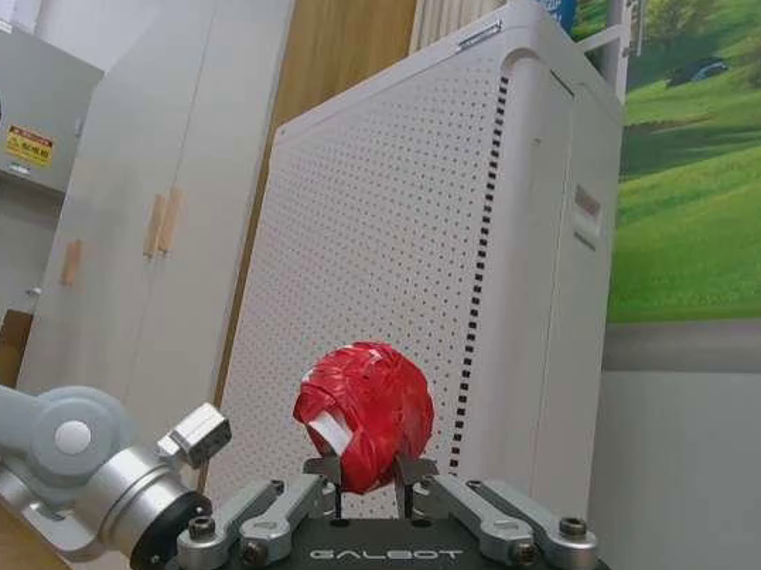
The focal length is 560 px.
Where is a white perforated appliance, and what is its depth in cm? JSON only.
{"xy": [439, 208], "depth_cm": 69.3}
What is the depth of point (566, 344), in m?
0.71
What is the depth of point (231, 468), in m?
0.91
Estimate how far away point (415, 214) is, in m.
0.72
